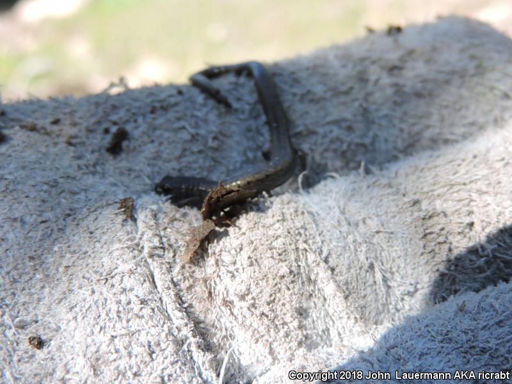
- camera-to-small debris at x=197, y=239 distance: 12.5 cm.
- lens-to-spot at pixel x=346, y=311 distance: 12.3 cm.
- viewer distance to the slender salamander at x=278, y=141: 15.2 cm.
- more distant: the spot at pixel x=319, y=91 or the spot at pixel x=331, y=271: The spot at pixel x=319, y=91.
- the spot at pixel x=330, y=102 depth (from camera): 15.6 cm.
- point-to-point distance the slender salamander at x=278, y=141–the spot at pixel x=330, y=102: 1.7 cm.
- the spot at pixel x=331, y=271 distance from the small debris at x=197, y=239: 2.7 cm.
